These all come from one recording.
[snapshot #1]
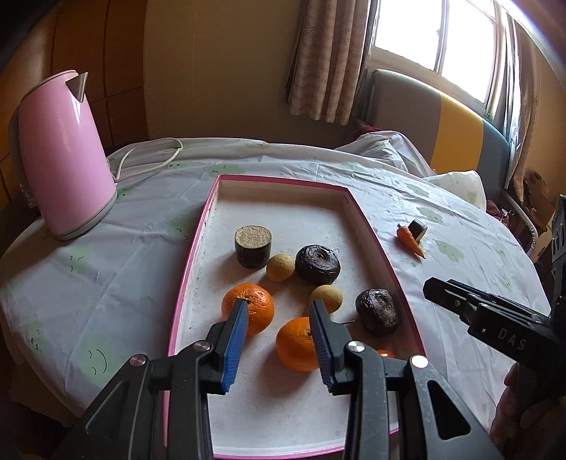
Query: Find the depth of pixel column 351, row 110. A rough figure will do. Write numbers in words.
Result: eighty-nine centimetres
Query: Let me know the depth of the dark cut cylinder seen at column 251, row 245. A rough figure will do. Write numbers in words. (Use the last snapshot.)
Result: nineteen centimetres
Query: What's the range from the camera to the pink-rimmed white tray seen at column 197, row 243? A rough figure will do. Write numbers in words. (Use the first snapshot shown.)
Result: twenty centimetres
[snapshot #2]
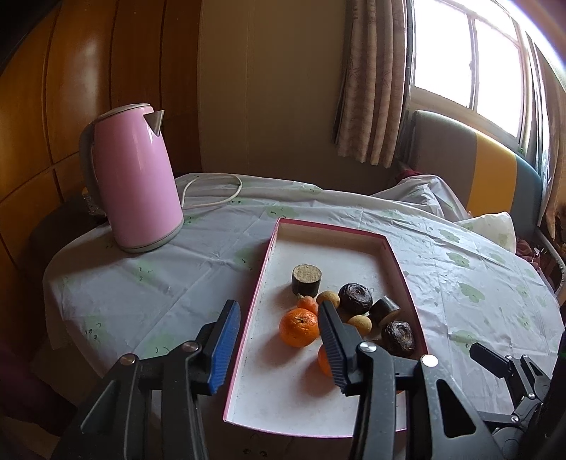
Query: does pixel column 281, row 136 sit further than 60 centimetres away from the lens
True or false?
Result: true
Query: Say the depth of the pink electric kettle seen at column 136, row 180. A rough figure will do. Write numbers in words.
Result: twenty-seven centimetres
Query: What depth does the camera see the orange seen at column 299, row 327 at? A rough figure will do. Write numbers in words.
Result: nineteen centimetres
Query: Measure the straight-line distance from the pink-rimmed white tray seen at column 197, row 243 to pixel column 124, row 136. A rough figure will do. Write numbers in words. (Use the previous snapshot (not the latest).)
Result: one hundred forty-eight centimetres
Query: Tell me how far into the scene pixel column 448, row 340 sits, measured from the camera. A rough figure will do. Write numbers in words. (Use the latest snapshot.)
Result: twenty centimetres
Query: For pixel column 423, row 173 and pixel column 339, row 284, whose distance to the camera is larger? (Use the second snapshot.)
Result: pixel column 423, row 173
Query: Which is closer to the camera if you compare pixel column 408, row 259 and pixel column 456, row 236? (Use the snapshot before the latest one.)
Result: pixel column 408, row 259
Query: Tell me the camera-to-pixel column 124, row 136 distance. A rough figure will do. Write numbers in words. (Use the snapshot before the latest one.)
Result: one hundred five centimetres
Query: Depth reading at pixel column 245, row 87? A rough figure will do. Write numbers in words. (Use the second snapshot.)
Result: one hundred seventeen centimetres
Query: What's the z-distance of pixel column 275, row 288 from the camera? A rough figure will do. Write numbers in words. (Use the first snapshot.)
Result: twenty centimetres
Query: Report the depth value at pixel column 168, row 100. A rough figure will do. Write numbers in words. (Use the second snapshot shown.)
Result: one hundred five centimetres
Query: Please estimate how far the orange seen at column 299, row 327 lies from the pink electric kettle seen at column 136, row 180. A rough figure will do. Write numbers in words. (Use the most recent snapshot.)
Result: thirty centimetres
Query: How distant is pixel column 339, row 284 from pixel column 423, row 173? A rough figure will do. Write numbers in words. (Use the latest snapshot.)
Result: ninety-eight centimetres
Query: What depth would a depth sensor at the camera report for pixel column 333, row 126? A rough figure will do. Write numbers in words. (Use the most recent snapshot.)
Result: one hundred fourteen centimetres
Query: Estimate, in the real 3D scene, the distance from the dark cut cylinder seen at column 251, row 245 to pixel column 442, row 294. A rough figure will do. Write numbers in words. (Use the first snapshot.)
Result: sixteen centimetres
